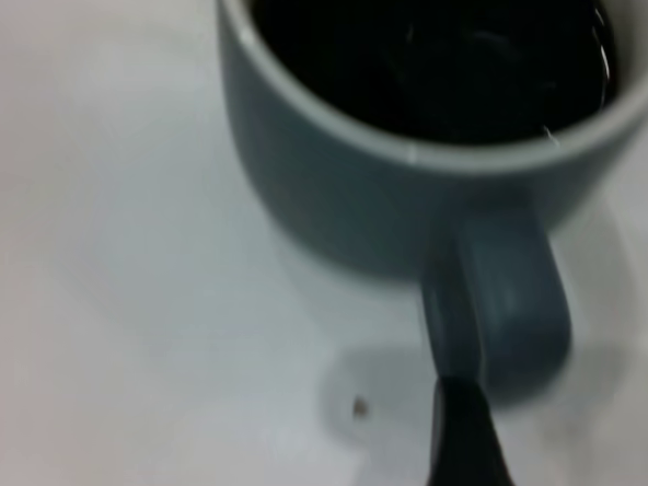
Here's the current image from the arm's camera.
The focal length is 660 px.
I'd like the distance from the camera to point (647,371). Roughly is fine. Use a full sentence.
The camera's distance to point (647,371) comes out to 197 mm.

What's the distance between point (113,407) and point (596,269)? Roughly is fine. Use a full sentence.
The direct distance between point (113,407) and point (596,269) works out to 150 mm.

distance from camera to point (123,196)? Roughly is fine. Use a full sentence.
From where the picture was taken, point (123,196) is about 215 mm away.

If I'm looking through this camera, how far away is point (347,292)? Roughly is fine. Use a full sentence.
The image puts point (347,292) at a depth of 202 mm.

Distance from point (304,298) to point (347,292)? Roughly is fine. Use a full sentence.
The straight-line distance between point (347,292) and point (304,298) is 13 mm.

How far does point (113,407) lie from the point of view of this shot? Roughly is fine. Use a full sentence.
The z-distance from the camera to point (113,407) is 195 mm.

